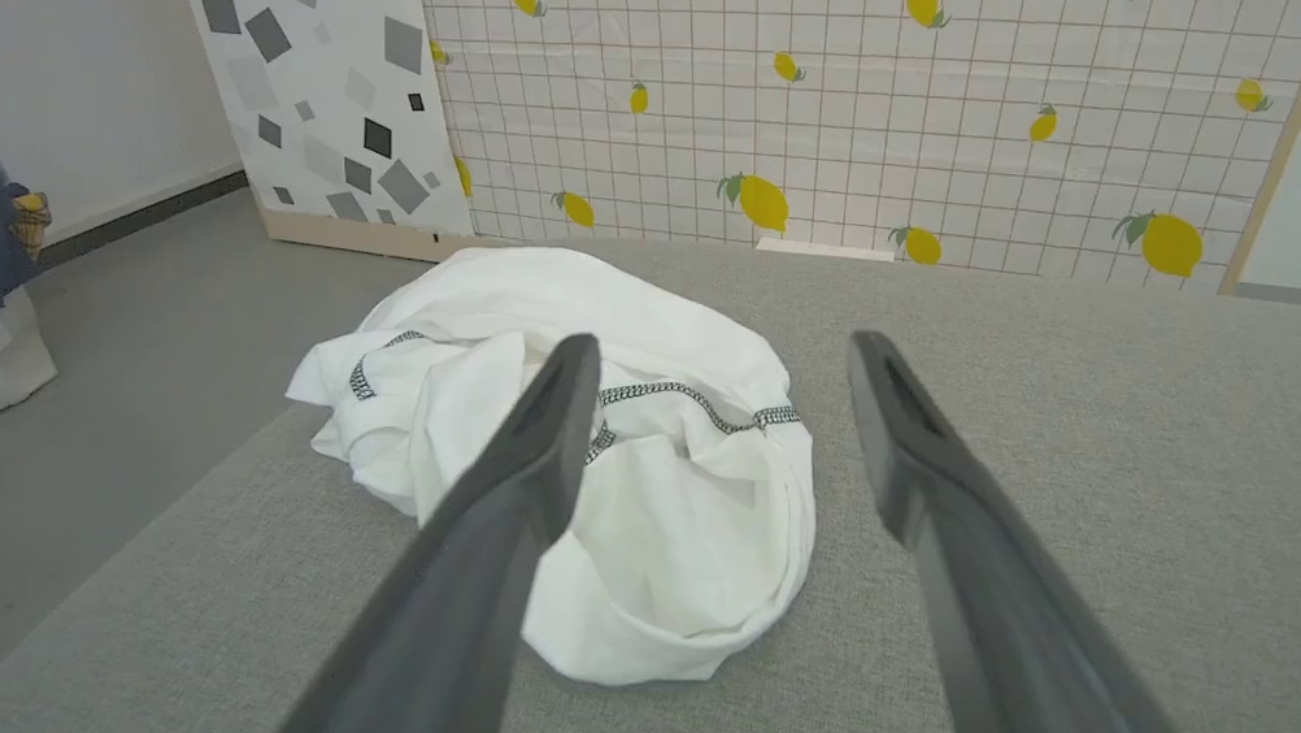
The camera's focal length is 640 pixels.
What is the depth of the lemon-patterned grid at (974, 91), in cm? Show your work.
True size ≈ 125.1 cm
Opposite edges: (438, 70), (1292, 105)
Apparent size = sqrt((1292 - 438)^2 + (105 - 70)^2) = 855 px
Depth = focal length * true size / apparent size = 640 * 125.1 / 855 = 93.6 cm
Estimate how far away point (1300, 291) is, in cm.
101.3
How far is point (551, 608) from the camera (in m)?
0.231
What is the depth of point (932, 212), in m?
0.982
